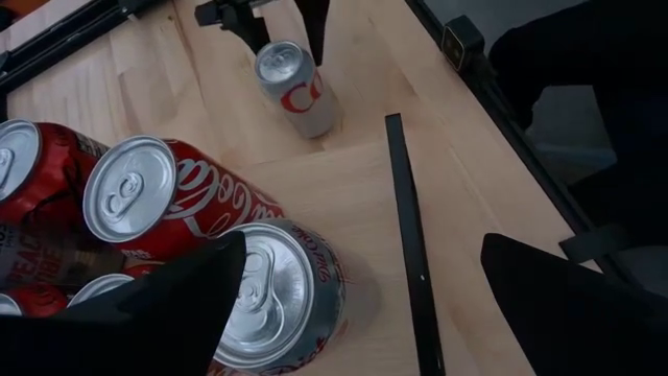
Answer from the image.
On the screen, to get to the thin dark bar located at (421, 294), which vertical direction does the silver can located at (293, 85) need to take? -> down
Which side of the image would the silver can located at (293, 85) move toward on its way to the thin dark bar, the left or the right? -> right
i need to know: does the silver can located at (293, 85) go farther from the camera or closer to the camera when it's moved to the thin dark bar? -> closer
To reach the red Coca-Cola can located at (165, 198), which way would the silver can located at (293, 85) need to slide across the image, right or left? -> left
If the gripper picked up the silver can located at (293, 85), would it bring it closer to the camera or farther from the camera to place it at the red Coca-Cola can located at (165, 198)? -> closer
Looking at the frame, which way is the thin dark bar from the red Coca-Cola can located at (165, 198), up or down? -> down
